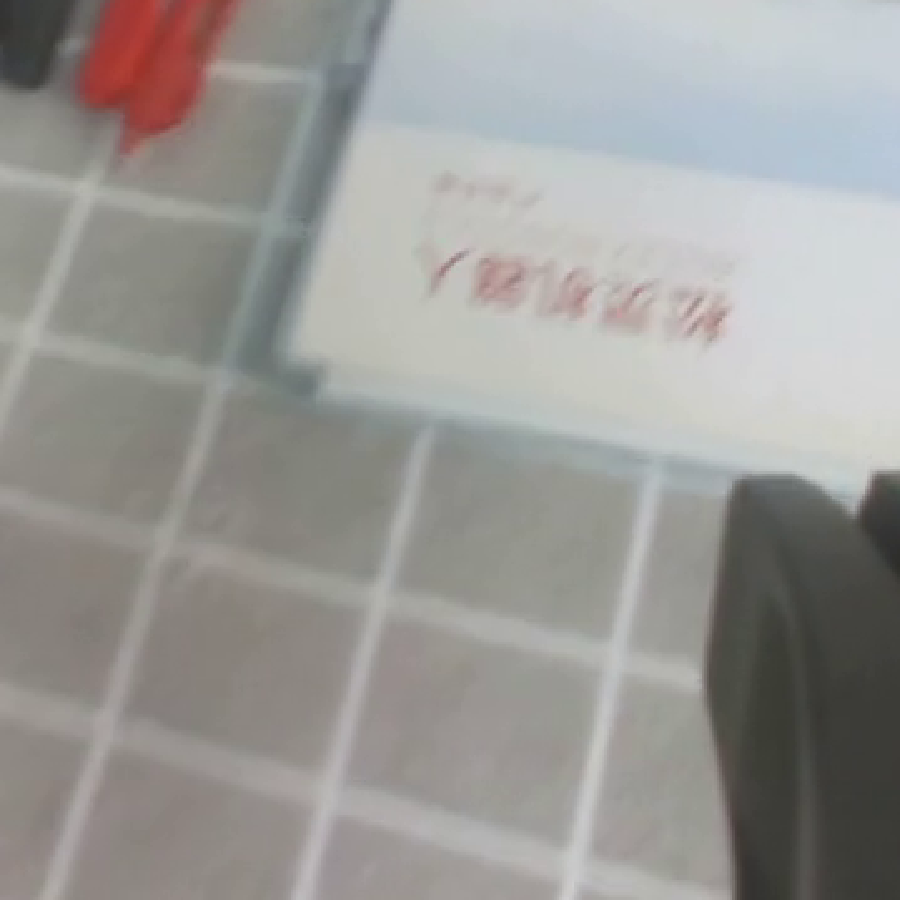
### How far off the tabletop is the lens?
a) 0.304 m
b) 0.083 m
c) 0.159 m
a) 0.304 m

